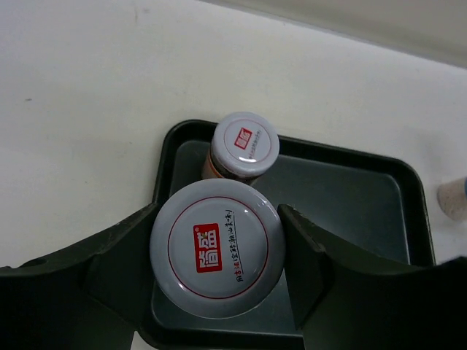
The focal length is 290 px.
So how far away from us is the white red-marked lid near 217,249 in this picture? About 12 cm.
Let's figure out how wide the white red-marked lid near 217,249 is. About 6 cm.
